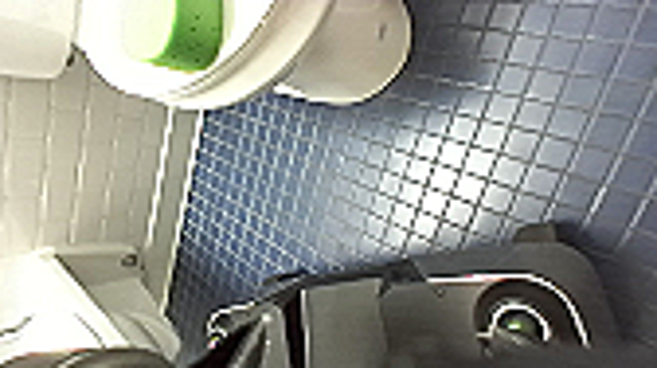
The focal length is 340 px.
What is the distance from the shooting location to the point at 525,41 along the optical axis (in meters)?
0.592

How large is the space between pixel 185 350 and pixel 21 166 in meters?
0.833

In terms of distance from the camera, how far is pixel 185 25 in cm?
34.4

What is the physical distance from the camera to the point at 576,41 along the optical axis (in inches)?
21.65

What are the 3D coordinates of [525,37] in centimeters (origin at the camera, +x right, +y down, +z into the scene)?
(36.1, -26.1, 59.2)

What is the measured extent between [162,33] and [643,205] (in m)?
0.695

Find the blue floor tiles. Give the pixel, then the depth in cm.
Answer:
(439,146), 69.2 cm

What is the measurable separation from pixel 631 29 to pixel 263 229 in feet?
2.890

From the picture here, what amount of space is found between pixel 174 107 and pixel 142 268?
1.900 feet

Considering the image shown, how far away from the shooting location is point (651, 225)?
0.508 meters

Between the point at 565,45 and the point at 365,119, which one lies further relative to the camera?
the point at 365,119

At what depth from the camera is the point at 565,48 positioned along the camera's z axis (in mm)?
560

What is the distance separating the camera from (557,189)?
22.69 inches

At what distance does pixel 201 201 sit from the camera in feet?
3.887

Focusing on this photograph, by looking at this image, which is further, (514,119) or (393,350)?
(514,119)

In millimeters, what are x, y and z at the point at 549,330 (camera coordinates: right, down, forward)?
(237, 148, 349)

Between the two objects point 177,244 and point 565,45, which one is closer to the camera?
point 565,45

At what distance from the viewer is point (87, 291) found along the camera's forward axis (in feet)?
3.423
